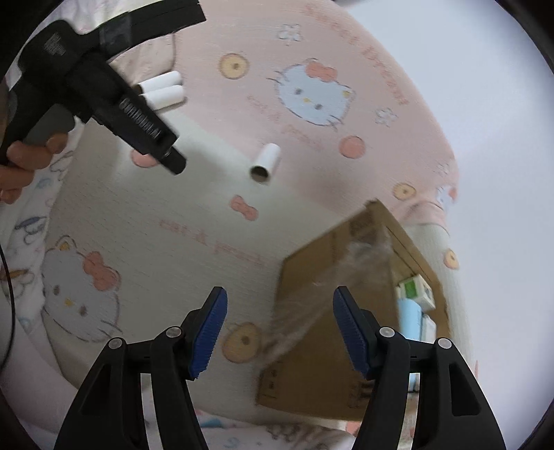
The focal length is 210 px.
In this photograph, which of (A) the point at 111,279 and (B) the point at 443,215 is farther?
(B) the point at 443,215

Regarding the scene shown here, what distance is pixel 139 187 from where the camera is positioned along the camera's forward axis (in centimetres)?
25.4

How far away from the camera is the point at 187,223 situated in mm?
286

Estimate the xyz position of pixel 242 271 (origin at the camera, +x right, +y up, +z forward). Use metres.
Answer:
(-0.048, -0.058, 0.310)

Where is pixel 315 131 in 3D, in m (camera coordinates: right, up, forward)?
(0.099, 0.249, 0.477)

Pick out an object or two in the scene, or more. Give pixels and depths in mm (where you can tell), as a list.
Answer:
- light blue pack (410, 320): 291 mm
- green-and-white carton (416, 293): 319 mm
- blanket (145, 215): 246 mm
- cardboard box (332, 312)

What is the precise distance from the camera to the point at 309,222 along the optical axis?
0.477 meters

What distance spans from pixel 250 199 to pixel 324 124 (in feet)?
0.907

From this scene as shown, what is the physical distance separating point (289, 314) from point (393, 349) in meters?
0.227

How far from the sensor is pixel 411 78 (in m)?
0.355

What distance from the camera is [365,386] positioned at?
13.7 centimetres

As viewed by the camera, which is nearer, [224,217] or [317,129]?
[224,217]

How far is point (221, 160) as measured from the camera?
38.8 cm

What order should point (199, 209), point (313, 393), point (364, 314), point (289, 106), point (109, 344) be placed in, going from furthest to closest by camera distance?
point (289, 106) → point (199, 209) → point (313, 393) → point (364, 314) → point (109, 344)

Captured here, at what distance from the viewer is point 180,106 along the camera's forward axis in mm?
364

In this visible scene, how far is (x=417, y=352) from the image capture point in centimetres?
6.2

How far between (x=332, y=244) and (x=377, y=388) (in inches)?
9.22

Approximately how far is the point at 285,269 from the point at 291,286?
0.044 m
